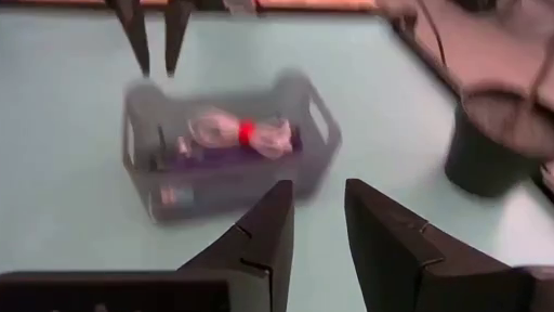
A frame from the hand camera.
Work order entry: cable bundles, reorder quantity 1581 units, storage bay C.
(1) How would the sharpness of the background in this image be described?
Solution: Blurry and out of focus
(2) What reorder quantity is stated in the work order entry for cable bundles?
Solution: 1581 units
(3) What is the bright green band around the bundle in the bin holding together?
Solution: The band is red, not green; it holds a pale, cord-like bundle.
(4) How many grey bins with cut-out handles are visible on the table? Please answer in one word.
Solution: One
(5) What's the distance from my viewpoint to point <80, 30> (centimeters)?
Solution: 57 cm
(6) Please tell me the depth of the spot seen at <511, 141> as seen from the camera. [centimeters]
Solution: 34 cm
